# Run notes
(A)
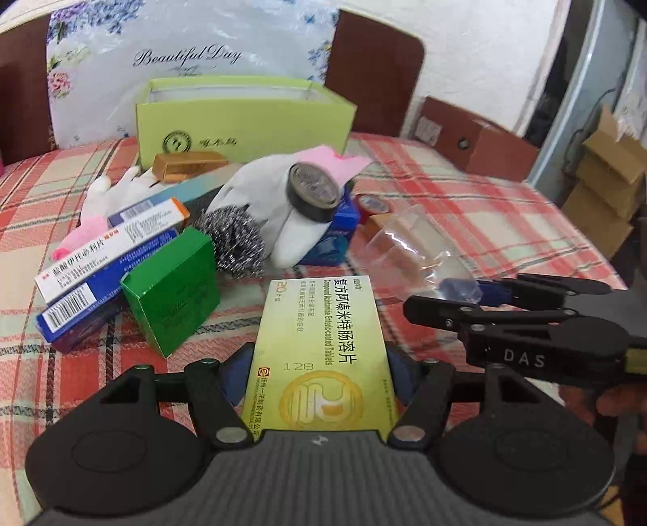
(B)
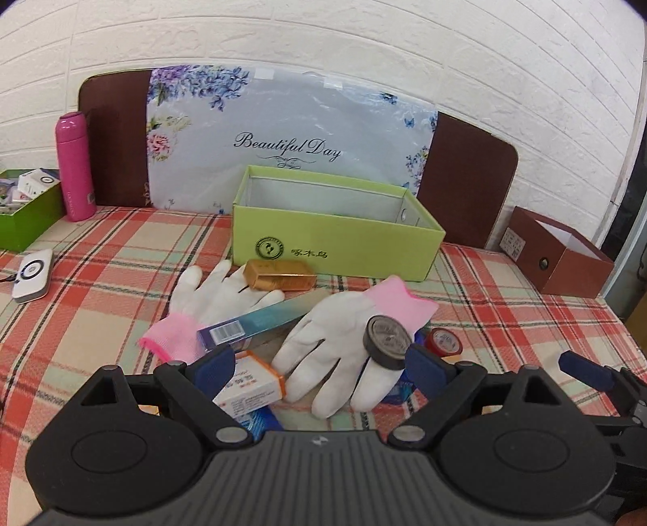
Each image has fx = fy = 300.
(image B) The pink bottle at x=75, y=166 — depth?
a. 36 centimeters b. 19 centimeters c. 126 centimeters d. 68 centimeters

a. 36 centimeters

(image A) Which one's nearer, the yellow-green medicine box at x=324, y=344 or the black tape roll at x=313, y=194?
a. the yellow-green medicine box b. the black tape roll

a. the yellow-green medicine box

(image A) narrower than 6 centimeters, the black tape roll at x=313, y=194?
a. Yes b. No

a. Yes

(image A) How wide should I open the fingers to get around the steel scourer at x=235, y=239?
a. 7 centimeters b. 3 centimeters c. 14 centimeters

b. 3 centimeters

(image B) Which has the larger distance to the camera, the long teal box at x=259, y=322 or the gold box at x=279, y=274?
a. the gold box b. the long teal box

a. the gold box

